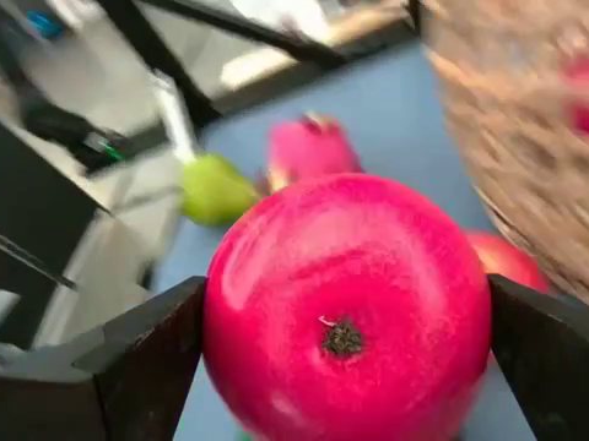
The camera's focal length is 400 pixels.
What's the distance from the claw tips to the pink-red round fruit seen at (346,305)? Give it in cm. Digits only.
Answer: 2.6
